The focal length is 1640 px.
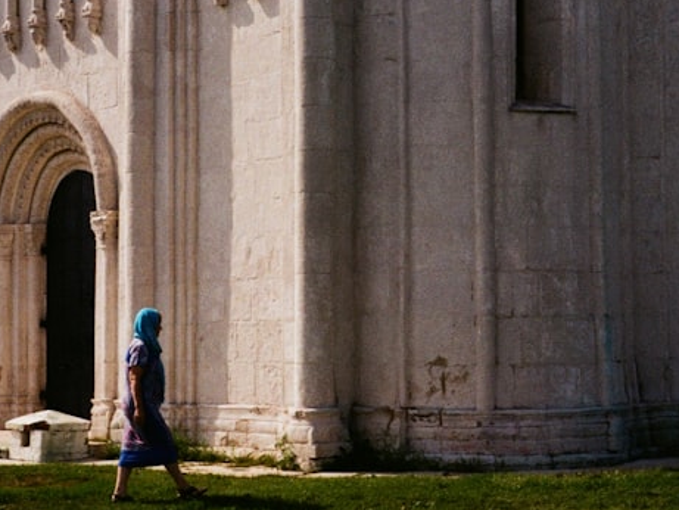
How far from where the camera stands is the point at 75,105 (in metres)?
20.3

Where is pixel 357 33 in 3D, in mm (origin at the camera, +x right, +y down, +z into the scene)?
(187, -2341, 17246)

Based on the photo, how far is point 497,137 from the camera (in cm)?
1679

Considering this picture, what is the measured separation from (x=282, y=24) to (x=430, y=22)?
171 centimetres

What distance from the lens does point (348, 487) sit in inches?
586

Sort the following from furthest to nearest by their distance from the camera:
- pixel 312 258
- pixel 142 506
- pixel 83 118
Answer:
1. pixel 83 118
2. pixel 312 258
3. pixel 142 506

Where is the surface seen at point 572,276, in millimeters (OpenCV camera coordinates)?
(2409, 219, 17030)

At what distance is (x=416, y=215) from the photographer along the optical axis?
1689 cm

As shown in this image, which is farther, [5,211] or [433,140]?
[5,211]

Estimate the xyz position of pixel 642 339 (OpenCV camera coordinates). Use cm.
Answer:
(334, 93, 1813)

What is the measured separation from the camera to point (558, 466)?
54.4ft

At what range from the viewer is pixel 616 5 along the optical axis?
17889 mm

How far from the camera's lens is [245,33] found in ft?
59.8

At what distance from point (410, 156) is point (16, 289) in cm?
724

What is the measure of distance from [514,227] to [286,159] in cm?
253

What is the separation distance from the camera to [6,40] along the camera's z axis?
70.6ft

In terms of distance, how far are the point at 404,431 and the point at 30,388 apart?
703 cm

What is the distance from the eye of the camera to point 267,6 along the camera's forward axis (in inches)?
709

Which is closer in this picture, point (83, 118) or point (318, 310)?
point (318, 310)

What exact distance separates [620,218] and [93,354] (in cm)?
759

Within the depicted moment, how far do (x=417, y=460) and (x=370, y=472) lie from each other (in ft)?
1.68

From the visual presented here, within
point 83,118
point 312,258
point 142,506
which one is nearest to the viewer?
point 142,506

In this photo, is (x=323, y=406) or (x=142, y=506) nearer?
(x=142, y=506)
